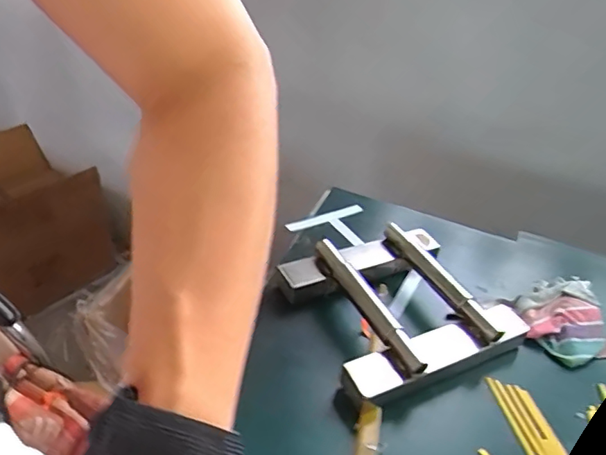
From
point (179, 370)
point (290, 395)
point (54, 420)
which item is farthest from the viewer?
point (54, 420)

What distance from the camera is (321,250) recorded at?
1.850 feet

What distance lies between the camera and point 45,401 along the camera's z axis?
26.11 inches

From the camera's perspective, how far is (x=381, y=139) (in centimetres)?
138.8

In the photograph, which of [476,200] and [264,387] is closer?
[264,387]

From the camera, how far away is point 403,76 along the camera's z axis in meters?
1.366

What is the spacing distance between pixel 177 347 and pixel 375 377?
0.310m

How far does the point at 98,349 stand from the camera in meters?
0.900

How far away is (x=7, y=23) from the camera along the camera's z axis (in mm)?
1257

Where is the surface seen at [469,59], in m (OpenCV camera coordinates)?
(0.396, -0.397, 1.242)

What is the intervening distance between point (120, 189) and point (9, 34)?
0.447 meters

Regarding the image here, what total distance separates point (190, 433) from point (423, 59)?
1.243 meters

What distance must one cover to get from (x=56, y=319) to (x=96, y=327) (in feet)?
1.708

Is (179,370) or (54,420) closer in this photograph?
(179,370)

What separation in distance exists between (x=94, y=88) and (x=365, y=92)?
0.713 m

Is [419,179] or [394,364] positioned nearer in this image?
[394,364]

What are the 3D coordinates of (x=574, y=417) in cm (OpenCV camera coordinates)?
(24.8, 17.4, 47.9)

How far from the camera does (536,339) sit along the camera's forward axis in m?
0.540

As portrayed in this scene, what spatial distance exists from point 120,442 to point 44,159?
1.500 metres

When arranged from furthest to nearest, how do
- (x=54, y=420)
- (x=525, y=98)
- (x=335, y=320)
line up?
(x=525, y=98) → (x=54, y=420) → (x=335, y=320)

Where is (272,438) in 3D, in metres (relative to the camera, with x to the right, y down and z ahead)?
(-0.025, 0.171, 0.426)

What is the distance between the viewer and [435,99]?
1.389 m

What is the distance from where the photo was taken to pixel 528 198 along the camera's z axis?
4.233 ft
